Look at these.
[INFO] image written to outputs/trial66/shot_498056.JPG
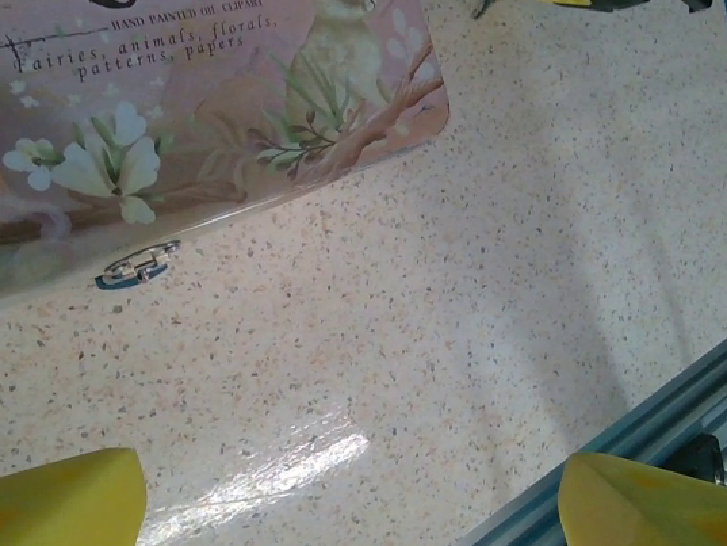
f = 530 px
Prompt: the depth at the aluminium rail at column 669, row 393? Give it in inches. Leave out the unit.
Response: 16.3

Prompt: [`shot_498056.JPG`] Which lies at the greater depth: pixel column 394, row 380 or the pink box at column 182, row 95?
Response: pixel column 394, row 380

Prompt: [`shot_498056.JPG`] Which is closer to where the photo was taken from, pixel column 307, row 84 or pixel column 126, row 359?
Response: pixel column 307, row 84

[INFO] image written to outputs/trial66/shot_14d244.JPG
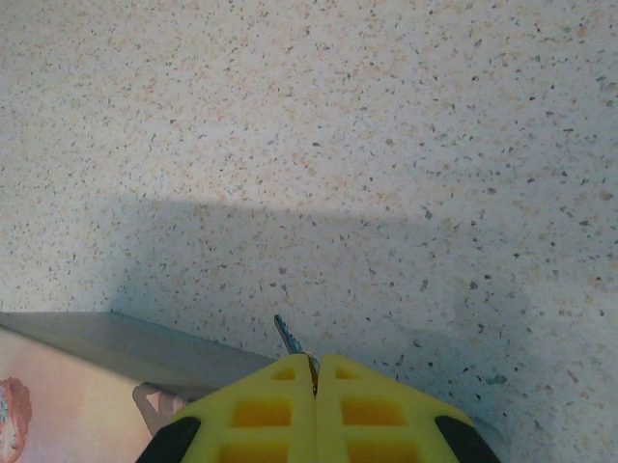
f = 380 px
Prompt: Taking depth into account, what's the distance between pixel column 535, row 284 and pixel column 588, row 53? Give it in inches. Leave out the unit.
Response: 4.0

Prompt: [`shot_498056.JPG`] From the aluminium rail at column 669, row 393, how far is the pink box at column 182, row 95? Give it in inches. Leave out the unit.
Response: 16.5

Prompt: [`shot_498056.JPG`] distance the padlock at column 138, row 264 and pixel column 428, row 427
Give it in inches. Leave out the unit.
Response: 7.7

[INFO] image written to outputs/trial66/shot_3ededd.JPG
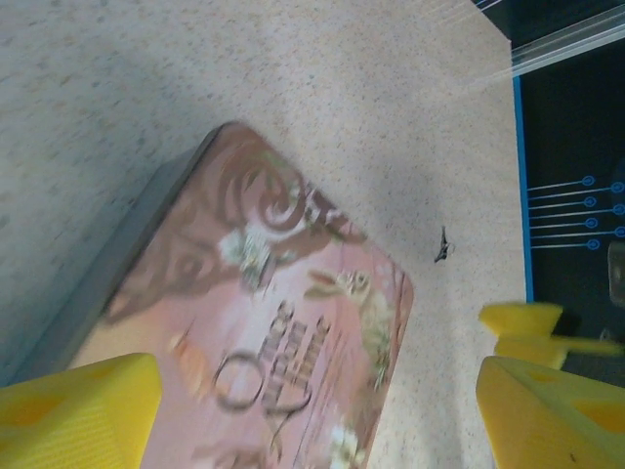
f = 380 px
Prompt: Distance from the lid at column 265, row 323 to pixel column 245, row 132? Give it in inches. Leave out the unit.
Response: 3.7

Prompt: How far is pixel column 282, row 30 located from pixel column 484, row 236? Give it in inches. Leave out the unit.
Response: 16.0

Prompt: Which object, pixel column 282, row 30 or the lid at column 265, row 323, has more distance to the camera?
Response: pixel column 282, row 30

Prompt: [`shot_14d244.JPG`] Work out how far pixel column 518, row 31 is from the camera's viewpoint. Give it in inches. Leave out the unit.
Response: 6.8

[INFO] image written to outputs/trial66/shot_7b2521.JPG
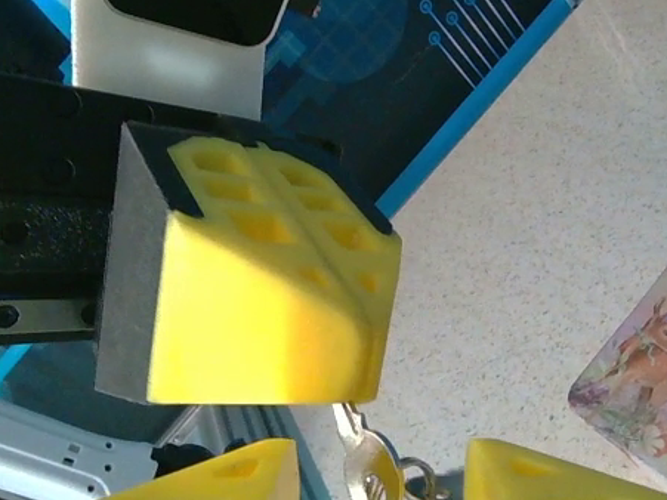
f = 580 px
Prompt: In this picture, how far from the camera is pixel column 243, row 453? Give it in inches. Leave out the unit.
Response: 3.4

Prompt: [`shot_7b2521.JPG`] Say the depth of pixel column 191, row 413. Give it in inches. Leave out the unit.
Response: 32.4

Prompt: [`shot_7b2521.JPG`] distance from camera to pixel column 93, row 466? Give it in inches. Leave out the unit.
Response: 18.0

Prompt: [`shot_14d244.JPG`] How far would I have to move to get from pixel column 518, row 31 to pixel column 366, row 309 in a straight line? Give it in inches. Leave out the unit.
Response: 5.7

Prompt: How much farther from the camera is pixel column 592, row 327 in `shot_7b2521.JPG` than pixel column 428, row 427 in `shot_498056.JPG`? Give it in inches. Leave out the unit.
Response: 5.9

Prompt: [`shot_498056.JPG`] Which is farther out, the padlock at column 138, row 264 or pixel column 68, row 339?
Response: pixel column 68, row 339

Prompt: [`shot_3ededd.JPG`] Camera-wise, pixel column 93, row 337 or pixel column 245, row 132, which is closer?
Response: pixel column 93, row 337

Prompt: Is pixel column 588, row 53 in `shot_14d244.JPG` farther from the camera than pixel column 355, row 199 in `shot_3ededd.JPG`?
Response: No

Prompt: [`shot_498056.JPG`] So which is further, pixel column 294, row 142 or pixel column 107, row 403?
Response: pixel column 107, row 403

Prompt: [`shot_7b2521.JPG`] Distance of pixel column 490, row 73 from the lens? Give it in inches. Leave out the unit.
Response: 32.6

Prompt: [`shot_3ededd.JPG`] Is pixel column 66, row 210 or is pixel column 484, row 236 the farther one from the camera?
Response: pixel column 484, row 236

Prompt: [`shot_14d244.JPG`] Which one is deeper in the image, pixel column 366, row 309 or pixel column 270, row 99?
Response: pixel column 270, row 99

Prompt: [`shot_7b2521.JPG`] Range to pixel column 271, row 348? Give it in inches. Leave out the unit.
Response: 3.7

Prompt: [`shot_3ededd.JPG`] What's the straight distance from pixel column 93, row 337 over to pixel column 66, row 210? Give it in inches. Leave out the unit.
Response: 4.0

